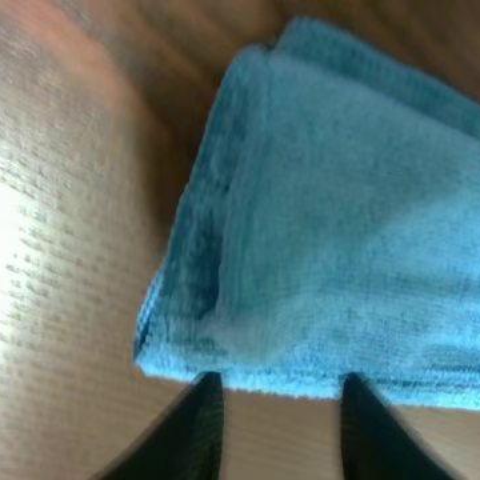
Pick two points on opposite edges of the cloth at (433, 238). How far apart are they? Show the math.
True span ≈ 12.1 cm
Edges: (416, 403), (450, 89)
Span in the image = √((450 − 416)² + (403 − 89)²) = 316 px
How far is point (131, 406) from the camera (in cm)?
14.9
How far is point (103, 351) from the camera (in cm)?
13.8
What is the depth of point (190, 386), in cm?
15.4
